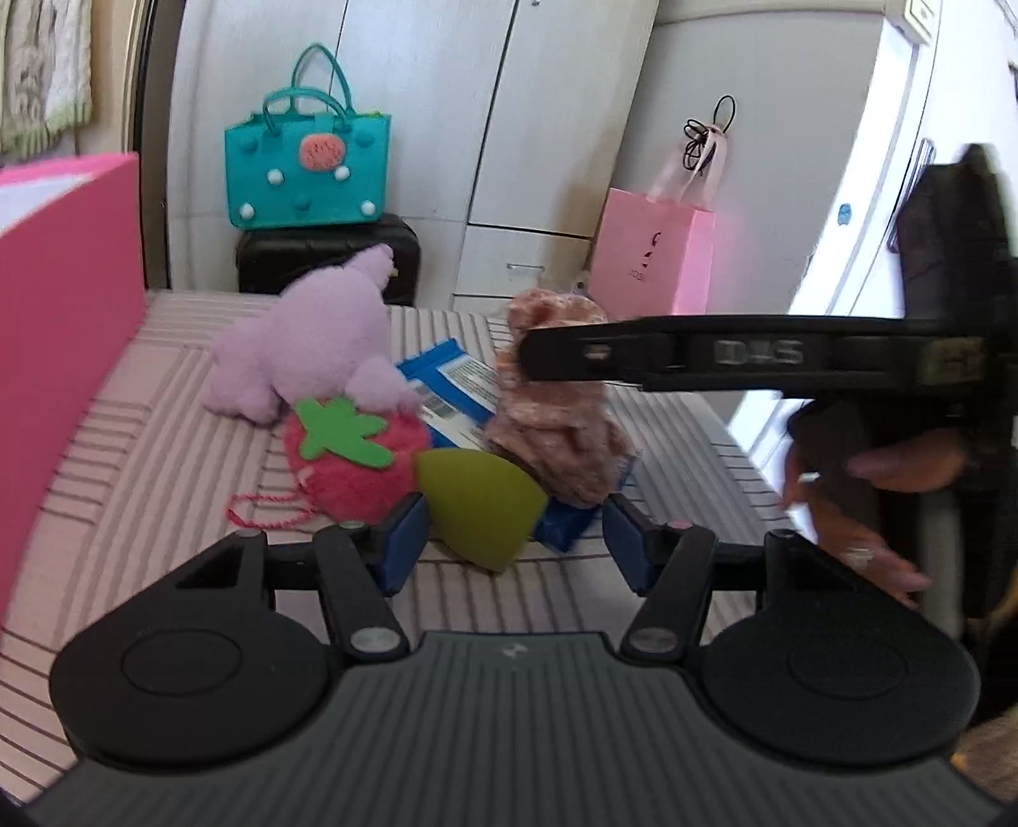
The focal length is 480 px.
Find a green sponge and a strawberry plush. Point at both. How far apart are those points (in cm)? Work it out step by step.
Green sponge: pixel (478, 509), depth ~ 16.3 cm
Strawberry plush: pixel (357, 458), depth ~ 16.3 cm
Difference across the image ~ 4.7 cm
Depth difference = 16.3 - 16.3 = 0.0 cm
Distance = sqrt(difference across the image**2 + depth difference**2) = sqrt(4.7**2 + 0.0**2) = 4.7 cm
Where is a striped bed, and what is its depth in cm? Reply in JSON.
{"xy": [159, 458], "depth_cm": 17.0}
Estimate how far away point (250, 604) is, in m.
0.061
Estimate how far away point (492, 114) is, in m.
0.912
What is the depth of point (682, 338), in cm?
13.7
